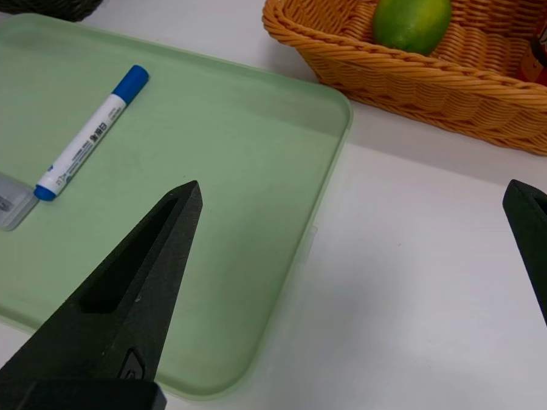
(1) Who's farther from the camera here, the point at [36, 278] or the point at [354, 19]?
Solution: The point at [354, 19]
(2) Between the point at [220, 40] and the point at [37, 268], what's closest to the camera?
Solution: The point at [37, 268]
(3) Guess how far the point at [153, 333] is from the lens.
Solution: 8.7 cm
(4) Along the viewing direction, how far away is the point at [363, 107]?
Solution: 35.2 cm
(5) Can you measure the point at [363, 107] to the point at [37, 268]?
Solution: 29.2 cm
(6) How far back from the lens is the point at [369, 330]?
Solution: 26.0 cm
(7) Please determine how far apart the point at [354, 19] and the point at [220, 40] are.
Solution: 13.6 cm
